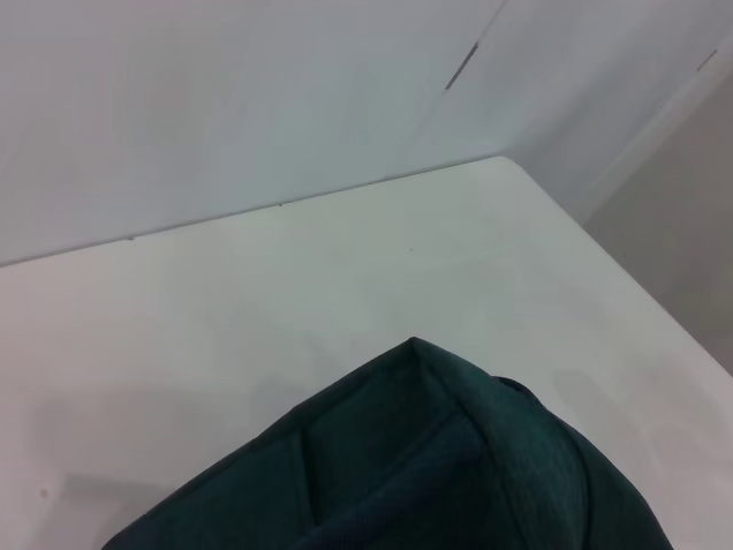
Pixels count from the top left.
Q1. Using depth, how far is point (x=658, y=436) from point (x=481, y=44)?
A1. 35.6 centimetres.

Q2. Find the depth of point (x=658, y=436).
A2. 59.8 centimetres.

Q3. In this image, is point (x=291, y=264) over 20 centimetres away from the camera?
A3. Yes.

